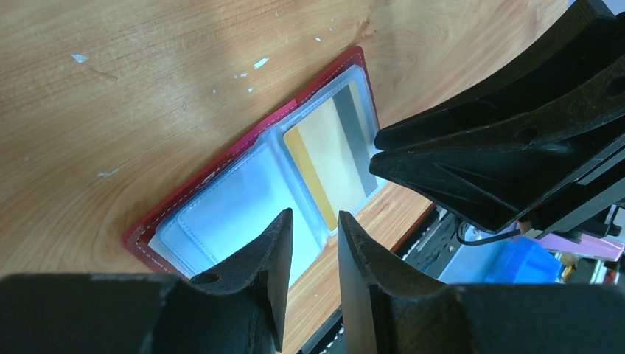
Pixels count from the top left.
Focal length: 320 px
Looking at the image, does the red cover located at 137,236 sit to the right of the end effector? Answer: no
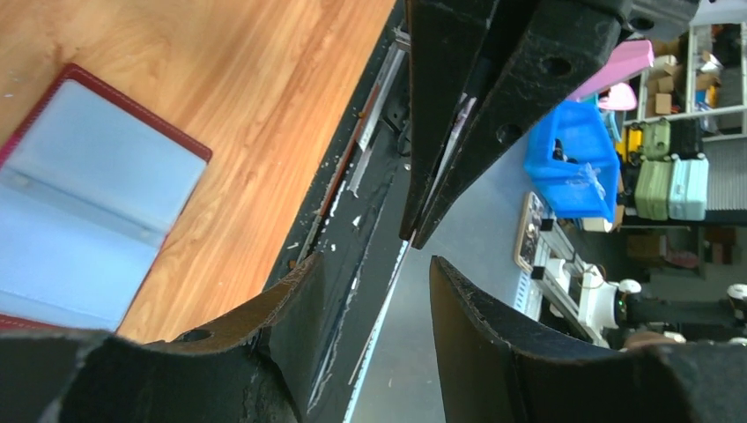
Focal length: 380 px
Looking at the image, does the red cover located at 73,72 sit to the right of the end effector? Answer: no
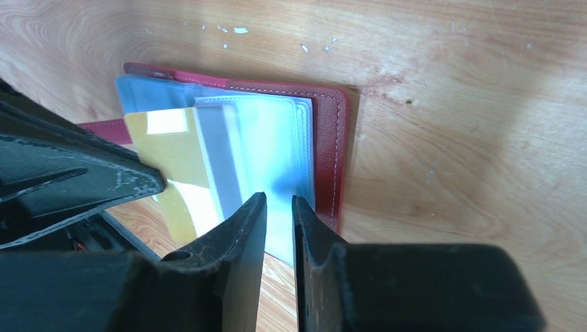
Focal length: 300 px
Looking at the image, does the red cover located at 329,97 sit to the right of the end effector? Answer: yes
